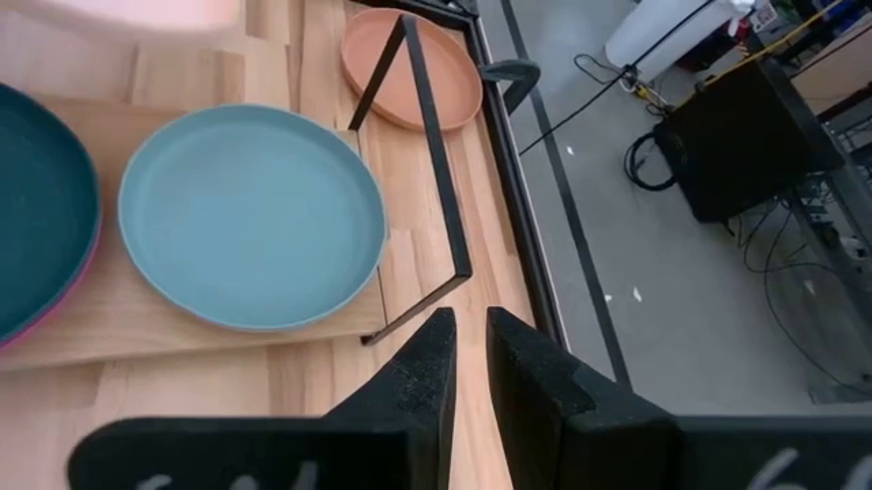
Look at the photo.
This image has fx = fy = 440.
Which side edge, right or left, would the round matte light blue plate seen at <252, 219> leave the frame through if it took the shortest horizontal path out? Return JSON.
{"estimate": "left"}
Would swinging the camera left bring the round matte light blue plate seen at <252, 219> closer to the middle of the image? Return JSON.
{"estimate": "yes"}
